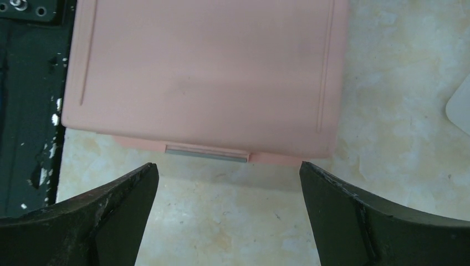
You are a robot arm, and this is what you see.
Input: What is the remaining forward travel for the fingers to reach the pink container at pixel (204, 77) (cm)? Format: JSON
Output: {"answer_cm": 5.2}
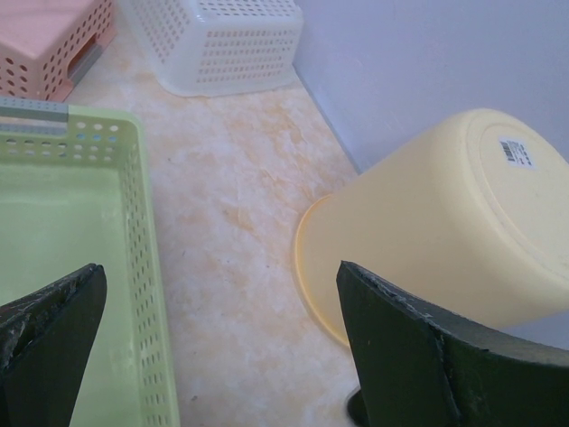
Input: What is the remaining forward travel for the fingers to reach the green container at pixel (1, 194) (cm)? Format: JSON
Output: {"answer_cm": 20.0}
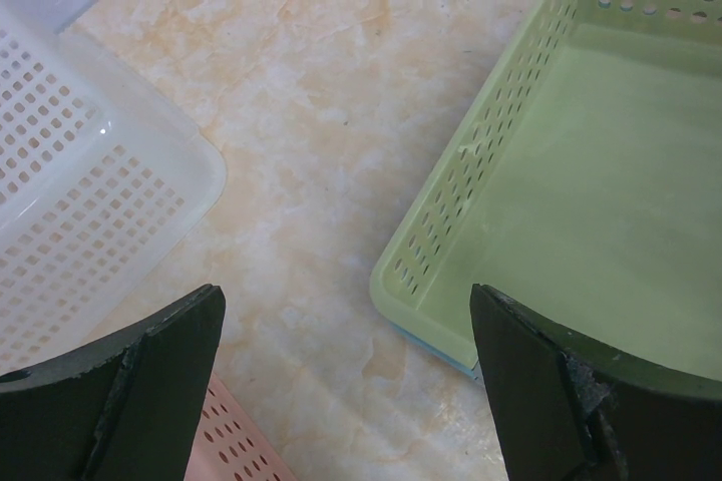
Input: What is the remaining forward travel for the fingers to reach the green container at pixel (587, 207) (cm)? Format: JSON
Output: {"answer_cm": 14.9}
